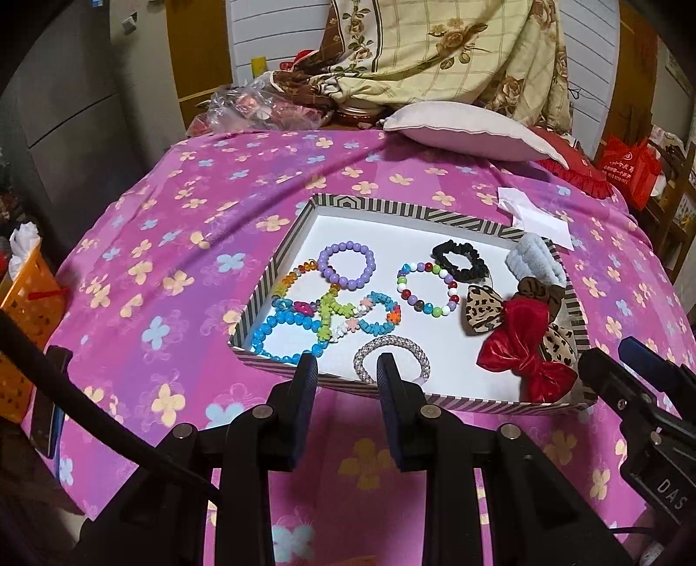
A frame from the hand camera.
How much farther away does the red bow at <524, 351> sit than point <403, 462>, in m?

0.136

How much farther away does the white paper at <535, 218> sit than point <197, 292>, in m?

0.065

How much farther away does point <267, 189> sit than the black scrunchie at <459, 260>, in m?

0.067

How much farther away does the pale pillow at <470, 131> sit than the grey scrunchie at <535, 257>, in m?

0.151

